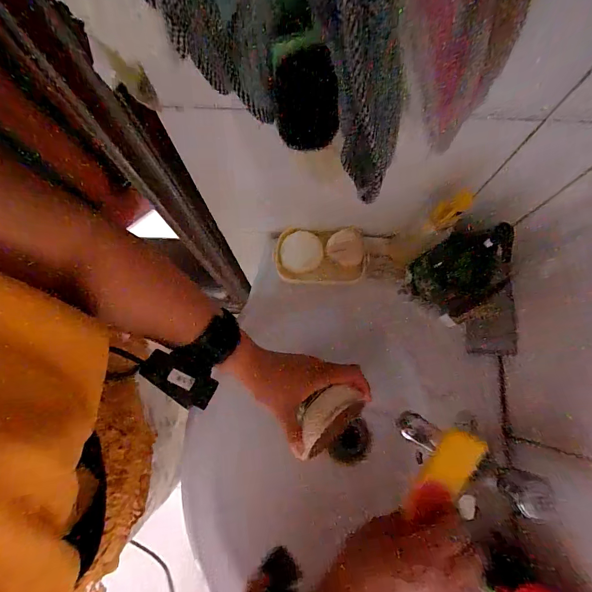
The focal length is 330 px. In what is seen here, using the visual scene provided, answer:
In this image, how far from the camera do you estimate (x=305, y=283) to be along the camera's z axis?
0.490 metres

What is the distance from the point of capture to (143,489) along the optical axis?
360mm

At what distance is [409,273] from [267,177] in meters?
0.231

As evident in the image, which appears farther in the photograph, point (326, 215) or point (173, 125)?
point (326, 215)

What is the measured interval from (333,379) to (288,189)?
0.775 ft

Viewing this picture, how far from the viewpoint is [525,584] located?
324 mm

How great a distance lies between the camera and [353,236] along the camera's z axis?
47.9 centimetres

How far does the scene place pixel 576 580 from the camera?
309mm

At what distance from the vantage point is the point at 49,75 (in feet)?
0.867

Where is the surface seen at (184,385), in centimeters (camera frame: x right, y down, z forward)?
(-10.4, 8.3, 31.3)

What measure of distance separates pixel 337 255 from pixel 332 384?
194mm

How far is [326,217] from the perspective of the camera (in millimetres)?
477

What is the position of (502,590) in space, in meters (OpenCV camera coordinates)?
(0.202, 0.288, 0.327)

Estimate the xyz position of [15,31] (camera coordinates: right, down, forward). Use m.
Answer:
(-0.194, -0.184, 0.232)

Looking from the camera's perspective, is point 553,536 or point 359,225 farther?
point 359,225

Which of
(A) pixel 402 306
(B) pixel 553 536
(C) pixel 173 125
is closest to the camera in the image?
(C) pixel 173 125

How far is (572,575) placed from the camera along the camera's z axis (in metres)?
0.313

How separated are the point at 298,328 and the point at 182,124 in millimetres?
306

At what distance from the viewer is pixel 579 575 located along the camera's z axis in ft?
1.019

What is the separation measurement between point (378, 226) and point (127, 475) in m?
0.423

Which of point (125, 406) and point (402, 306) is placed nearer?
point (125, 406)

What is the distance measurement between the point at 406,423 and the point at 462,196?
10.53 inches

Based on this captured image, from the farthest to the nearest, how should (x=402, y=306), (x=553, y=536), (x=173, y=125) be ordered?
(x=402, y=306)
(x=553, y=536)
(x=173, y=125)
